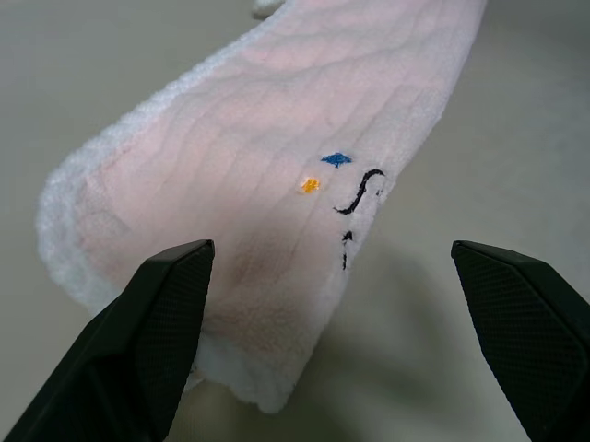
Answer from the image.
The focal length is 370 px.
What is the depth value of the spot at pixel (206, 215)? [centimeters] About 13.1 centimeters from the camera.
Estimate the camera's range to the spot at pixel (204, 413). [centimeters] About 9.5 centimeters from the camera.
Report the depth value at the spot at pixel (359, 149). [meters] 0.150 meters or so.
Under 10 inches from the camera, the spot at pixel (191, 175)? yep
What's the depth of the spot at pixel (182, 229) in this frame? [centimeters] It's roughly 12.7 centimeters from the lens.
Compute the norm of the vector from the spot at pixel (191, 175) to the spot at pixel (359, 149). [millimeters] I get 69 millimeters.
